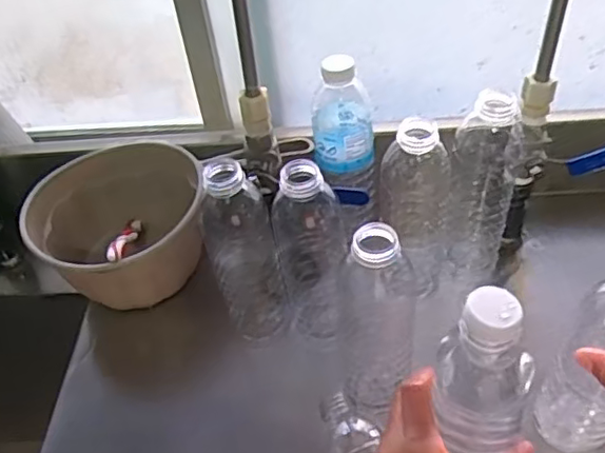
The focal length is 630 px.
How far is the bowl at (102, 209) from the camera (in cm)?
66.7
